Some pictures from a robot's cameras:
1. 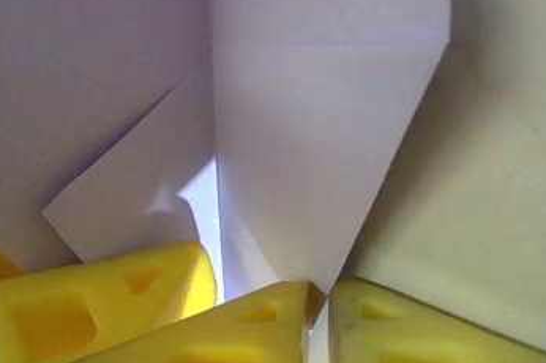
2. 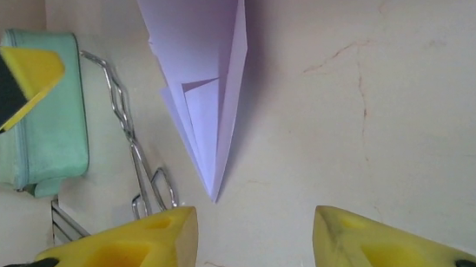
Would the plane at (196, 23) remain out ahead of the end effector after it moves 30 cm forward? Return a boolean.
False

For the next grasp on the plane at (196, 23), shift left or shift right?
Left

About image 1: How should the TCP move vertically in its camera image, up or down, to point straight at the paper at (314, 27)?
Up

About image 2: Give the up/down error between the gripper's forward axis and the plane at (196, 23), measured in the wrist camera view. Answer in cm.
Up 1.7 cm

